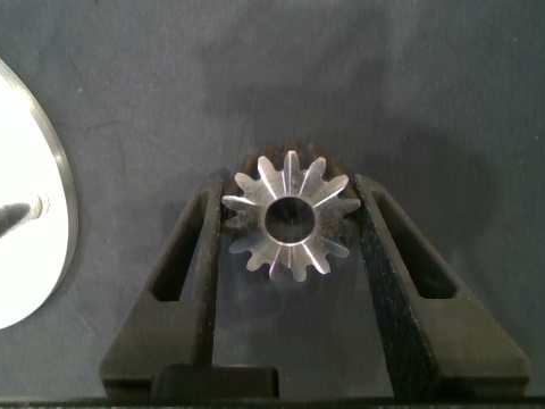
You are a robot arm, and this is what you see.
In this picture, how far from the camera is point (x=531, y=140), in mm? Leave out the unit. 124
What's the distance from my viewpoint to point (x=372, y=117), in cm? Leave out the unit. 12.4
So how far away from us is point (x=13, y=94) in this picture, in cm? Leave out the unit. 12.1
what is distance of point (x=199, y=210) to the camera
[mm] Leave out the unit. 104
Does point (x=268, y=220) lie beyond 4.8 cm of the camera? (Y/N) Y
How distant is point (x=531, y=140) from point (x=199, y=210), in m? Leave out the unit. 0.110
